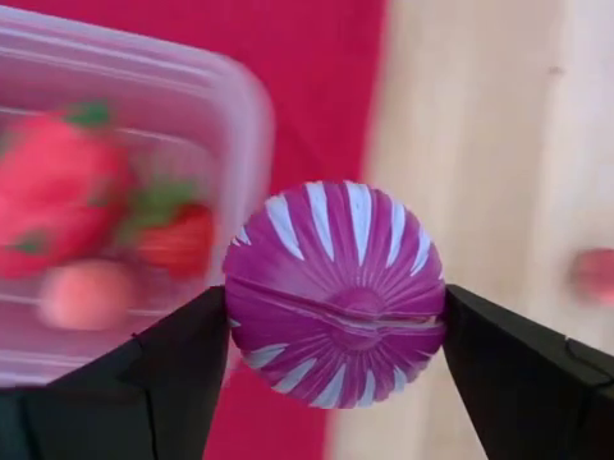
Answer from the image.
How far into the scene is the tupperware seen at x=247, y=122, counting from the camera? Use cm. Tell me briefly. About 14.2 cm from the camera.
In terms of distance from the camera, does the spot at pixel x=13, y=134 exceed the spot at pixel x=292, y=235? Yep.
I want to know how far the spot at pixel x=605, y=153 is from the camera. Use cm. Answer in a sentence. That's 22.5 cm.
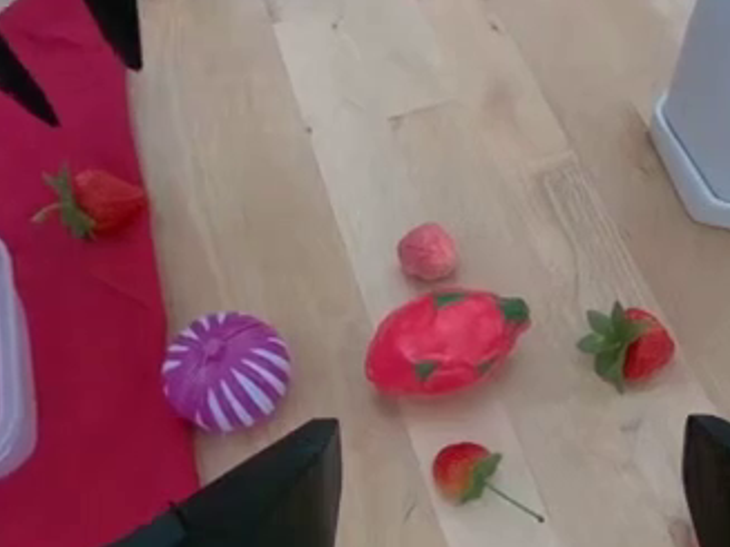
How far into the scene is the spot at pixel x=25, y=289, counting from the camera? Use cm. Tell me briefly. About 38.7 cm from the camera.
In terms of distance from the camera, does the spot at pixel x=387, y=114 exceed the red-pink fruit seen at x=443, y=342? Yep.
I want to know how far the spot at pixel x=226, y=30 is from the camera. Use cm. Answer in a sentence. That's 48.0 cm.
